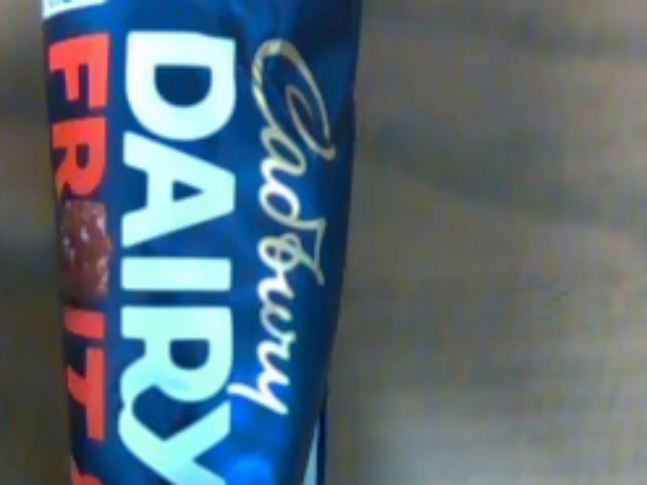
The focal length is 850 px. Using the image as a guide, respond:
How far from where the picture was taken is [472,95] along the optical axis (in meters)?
0.099

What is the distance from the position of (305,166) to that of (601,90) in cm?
4.4

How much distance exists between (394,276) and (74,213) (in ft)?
0.135

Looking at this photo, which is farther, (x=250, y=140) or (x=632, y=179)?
(x=632, y=179)

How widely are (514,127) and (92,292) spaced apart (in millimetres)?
53

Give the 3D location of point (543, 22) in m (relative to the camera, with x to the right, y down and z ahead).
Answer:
(0.024, -0.025, 0.100)

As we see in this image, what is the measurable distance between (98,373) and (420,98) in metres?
0.048

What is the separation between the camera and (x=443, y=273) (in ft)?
0.334

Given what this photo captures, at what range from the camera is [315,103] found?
7.6 centimetres

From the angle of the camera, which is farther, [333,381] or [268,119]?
[333,381]

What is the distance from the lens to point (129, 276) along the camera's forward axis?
0.234 feet

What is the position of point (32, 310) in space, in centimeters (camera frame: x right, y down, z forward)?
(-3.3, 0.8, 9.1)

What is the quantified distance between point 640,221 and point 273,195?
52 millimetres

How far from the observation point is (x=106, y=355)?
0.072 metres

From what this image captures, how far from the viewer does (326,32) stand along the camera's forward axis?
76mm

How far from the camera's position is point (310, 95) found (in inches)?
2.96

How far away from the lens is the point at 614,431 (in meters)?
0.110

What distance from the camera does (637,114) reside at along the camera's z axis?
10.4cm

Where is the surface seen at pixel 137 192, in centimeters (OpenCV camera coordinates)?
(-1.6, -0.4, 7.1)

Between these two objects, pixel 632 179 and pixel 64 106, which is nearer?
pixel 64 106
